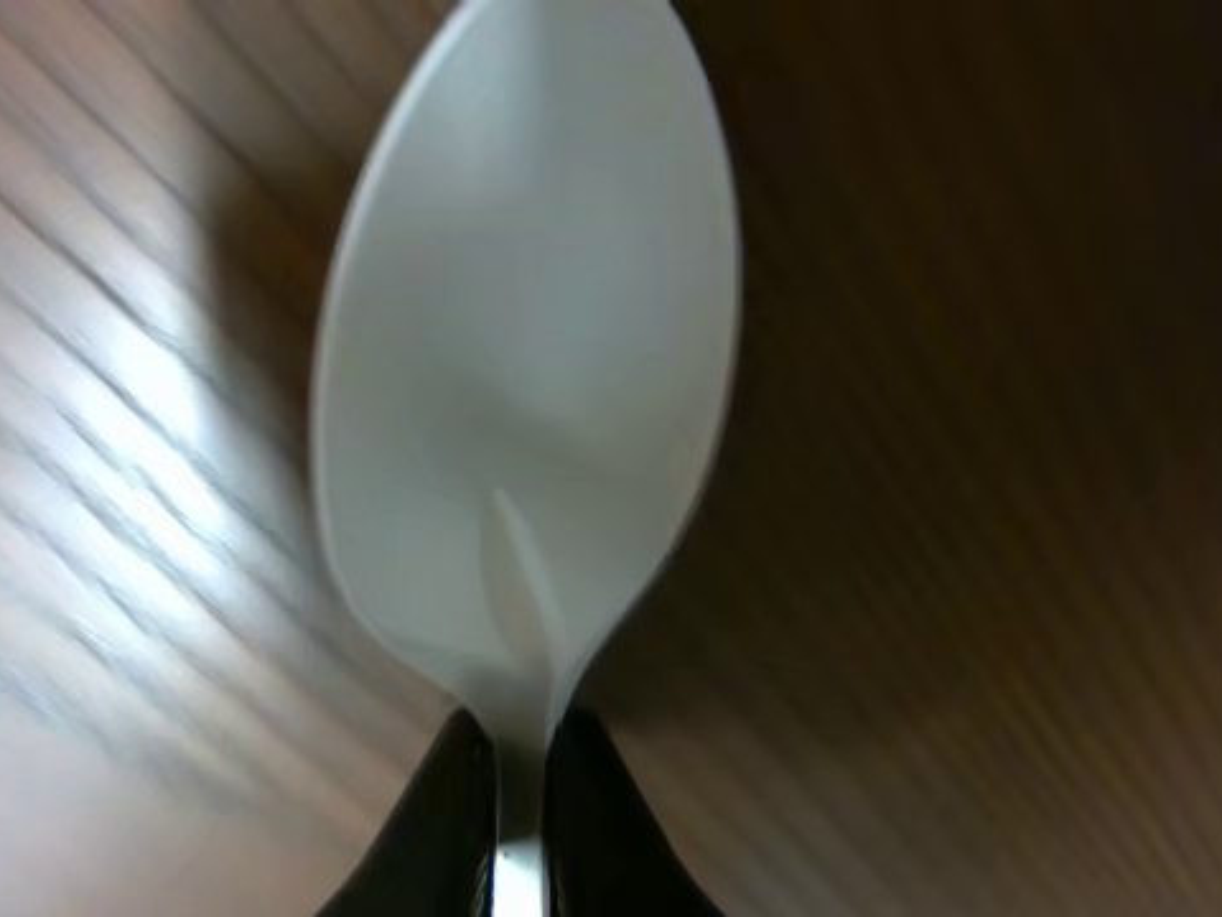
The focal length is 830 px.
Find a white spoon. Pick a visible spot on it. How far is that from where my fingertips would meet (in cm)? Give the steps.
Where the fingertips would meet: at (501, 753), depth ≈ 9.5 cm
White spoon: at (530, 332), depth ≈ 7.3 cm
Ahead = object depth - fingertip depth = 7.3 - 9.5 = -2.2 cm
Right of the fingertips ≈ 0.3 cm
Down from the fingertips ≈ -4.5 cm
Straight-line distance = sqrt(ahead^2 + right^2 + down^2) = sqrt((-2.2)^2 + 0.3^2 + (-4.5)^2) = 5.0 cm
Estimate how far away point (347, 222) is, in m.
0.070
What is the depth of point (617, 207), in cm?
6.9
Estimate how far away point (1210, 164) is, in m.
0.077
